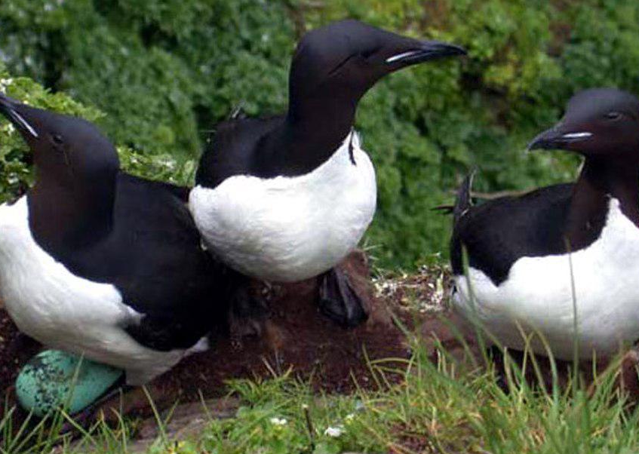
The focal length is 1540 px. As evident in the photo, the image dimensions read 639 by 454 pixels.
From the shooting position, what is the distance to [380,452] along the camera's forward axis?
434 centimetres

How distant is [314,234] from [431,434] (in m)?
1.14

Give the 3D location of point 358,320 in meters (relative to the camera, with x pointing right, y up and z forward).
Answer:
(0.15, -0.36, 5.93)

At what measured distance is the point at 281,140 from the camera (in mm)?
5181

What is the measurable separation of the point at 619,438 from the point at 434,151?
491cm

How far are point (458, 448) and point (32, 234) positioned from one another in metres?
1.63

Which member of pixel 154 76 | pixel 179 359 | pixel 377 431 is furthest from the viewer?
pixel 154 76

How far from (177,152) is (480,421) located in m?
4.18

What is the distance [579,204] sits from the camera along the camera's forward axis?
5.09 m

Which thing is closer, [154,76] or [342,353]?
[342,353]

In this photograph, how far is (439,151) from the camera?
29.9 ft

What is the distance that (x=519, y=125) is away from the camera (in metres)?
9.43

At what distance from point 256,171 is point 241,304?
80 centimetres

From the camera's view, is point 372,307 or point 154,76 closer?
point 372,307

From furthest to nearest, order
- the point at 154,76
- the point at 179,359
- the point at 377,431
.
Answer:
the point at 154,76 > the point at 179,359 > the point at 377,431

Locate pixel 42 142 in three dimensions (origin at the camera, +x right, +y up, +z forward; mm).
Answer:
(-897, 275, 4990)

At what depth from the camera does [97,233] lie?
5.07 metres

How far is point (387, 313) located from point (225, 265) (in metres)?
0.83

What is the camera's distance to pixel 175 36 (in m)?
8.72

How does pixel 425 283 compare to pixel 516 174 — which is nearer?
pixel 425 283

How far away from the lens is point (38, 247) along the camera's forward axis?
5.00 metres

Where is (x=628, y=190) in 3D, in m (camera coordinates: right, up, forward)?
(1.02, 0.12, 5.10)

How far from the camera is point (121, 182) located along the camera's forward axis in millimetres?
5464
